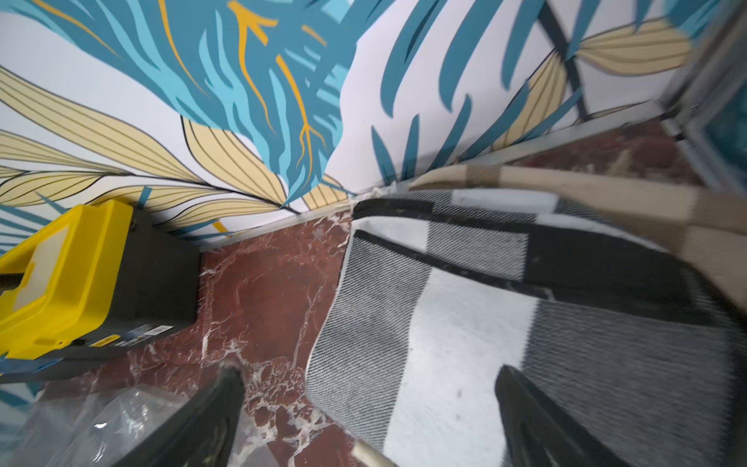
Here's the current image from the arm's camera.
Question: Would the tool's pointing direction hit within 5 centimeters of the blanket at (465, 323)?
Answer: no

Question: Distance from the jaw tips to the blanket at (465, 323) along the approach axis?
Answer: approximately 7.6 centimeters

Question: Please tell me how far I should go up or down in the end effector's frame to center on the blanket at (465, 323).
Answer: 5.0 centimeters down

